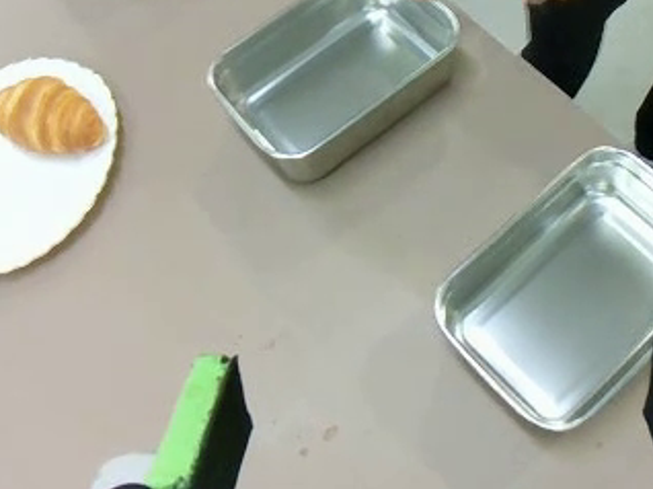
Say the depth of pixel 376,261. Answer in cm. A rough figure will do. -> 55 centimeters, roughly.
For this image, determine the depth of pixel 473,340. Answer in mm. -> That's 506 millimeters.
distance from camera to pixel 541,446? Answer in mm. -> Around 472 millimeters.
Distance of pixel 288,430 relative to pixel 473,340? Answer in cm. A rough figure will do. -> Straight line: 14 centimeters.
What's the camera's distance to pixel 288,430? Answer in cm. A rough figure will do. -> 51 centimeters from the camera.
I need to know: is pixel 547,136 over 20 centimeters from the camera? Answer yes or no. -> yes
